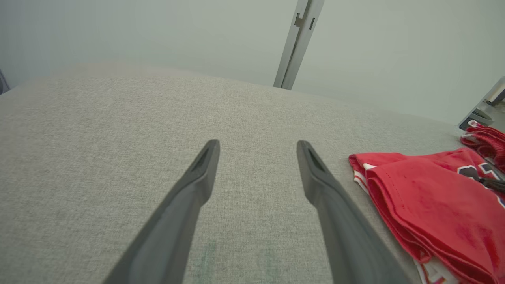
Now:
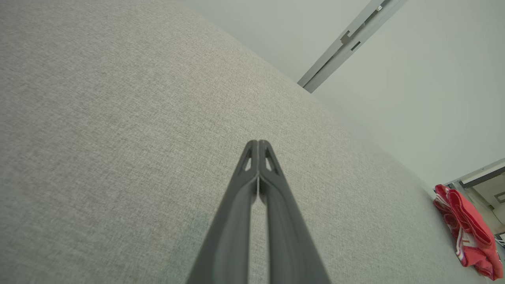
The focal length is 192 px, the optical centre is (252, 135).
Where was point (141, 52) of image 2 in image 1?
[82, 131]
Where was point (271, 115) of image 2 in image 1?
[238, 133]
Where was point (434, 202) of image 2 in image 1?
[461, 140]
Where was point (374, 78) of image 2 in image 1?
[345, 44]
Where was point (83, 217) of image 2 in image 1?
out of view
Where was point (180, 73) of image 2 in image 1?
[127, 134]
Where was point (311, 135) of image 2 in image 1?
[291, 134]
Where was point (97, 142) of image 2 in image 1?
[48, 246]
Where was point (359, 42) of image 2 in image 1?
[313, 18]
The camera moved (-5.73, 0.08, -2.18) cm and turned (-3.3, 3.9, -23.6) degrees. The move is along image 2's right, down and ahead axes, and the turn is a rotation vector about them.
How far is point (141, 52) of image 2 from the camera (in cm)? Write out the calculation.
In image 1: (82, 131)
Lens distortion: too large to triangulate
Depth: about 21.5 cm
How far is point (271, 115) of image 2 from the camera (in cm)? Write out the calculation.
In image 1: (238, 133)
Lens distortion: small
Corrected for the turn = (238, 133) rotated by (3.3, -3.9, 23.6) degrees = (229, 114)
Disparity in x = 229 - 271 = -42 px
Pixels from centre = 229 - 252 = -23 px
Depth = (focal length * move right - pixels from centre * move ahead) / disparity = (192 * (-5.73) - (-23) * (-2.18)) / (-42) = (-1100.16 - 50.14) / (-42) = -1150.3 / (-42) = 27.4 cm
